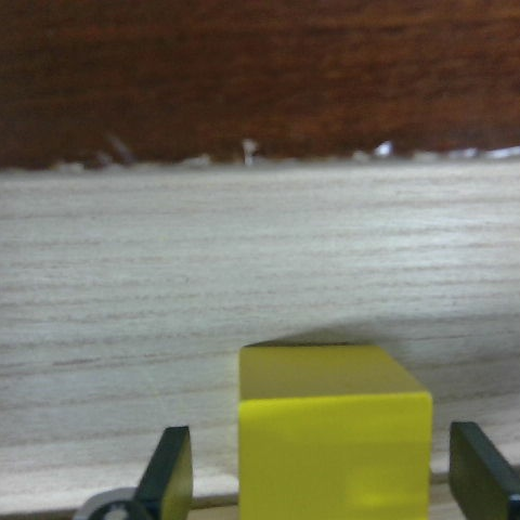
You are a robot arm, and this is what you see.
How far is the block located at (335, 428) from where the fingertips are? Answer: 3.3 cm.
